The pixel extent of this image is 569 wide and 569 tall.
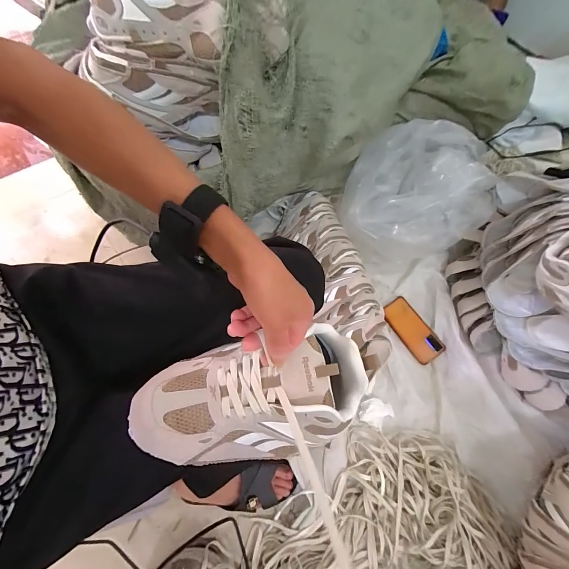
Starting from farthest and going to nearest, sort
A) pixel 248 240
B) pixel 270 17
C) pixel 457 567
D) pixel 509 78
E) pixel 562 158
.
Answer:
pixel 562 158 → pixel 509 78 → pixel 457 567 → pixel 270 17 → pixel 248 240

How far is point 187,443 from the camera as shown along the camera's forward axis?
10.85 inches

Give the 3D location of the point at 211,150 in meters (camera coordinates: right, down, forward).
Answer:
(-0.137, -0.250, 0.537)

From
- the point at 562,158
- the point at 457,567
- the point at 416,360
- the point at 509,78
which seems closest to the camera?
the point at 457,567

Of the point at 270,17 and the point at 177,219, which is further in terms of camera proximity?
the point at 270,17

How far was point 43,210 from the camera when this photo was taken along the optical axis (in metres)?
0.833

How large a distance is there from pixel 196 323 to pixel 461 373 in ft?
2.082

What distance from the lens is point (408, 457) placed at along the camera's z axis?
59.4 centimetres

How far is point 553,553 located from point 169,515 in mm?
644

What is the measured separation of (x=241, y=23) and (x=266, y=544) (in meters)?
0.854

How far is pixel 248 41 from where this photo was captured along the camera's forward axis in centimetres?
38.8

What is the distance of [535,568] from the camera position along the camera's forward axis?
1.408ft

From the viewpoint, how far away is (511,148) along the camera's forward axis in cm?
94.6

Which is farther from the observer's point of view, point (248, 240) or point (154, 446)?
point (154, 446)

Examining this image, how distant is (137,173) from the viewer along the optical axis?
21.3 cm

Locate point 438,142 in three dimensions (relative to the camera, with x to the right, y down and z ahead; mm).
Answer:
(365, -337, 680)

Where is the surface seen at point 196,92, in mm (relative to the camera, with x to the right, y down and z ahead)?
(-141, -305, 457)

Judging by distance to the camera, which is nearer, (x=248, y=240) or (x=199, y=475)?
(x=248, y=240)

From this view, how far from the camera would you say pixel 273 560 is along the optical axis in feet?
1.715

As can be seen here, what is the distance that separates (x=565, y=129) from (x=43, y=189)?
1.641 meters

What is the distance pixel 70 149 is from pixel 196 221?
0.106 metres

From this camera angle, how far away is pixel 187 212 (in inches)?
8.58

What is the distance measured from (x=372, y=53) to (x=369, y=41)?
0.017 metres
